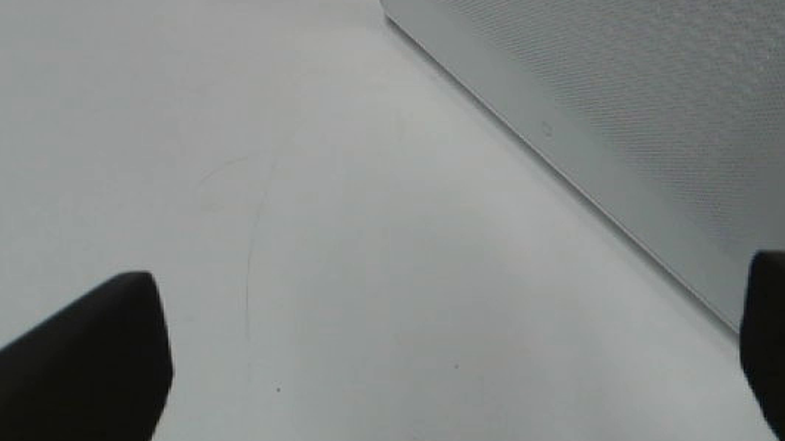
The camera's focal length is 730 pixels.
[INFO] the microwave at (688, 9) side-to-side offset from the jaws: 101 millimeters right
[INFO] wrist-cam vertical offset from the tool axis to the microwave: 17 millimeters up
